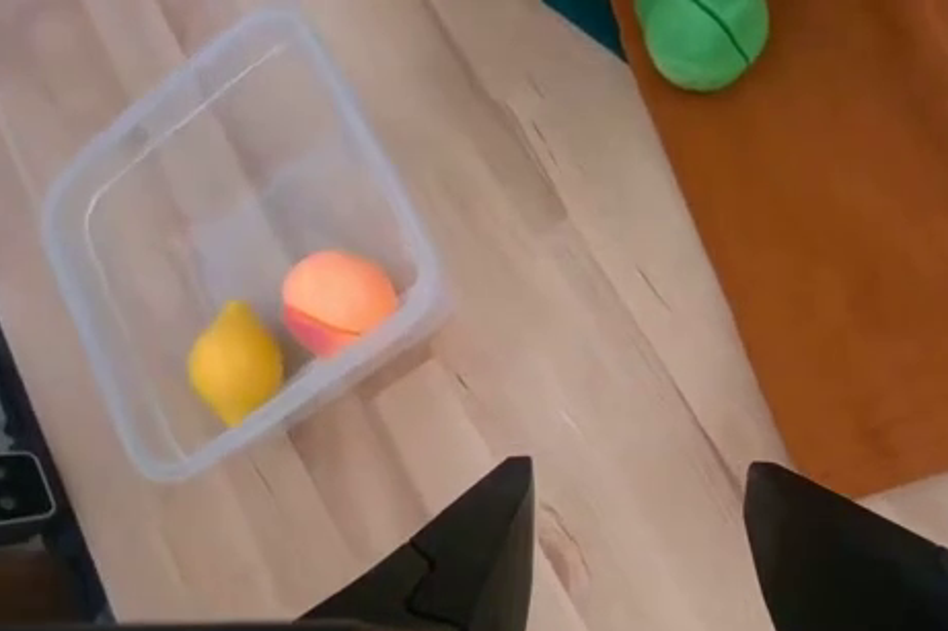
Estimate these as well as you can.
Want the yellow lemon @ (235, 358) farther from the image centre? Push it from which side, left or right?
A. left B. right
B
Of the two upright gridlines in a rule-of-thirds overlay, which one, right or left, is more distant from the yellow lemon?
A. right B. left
A
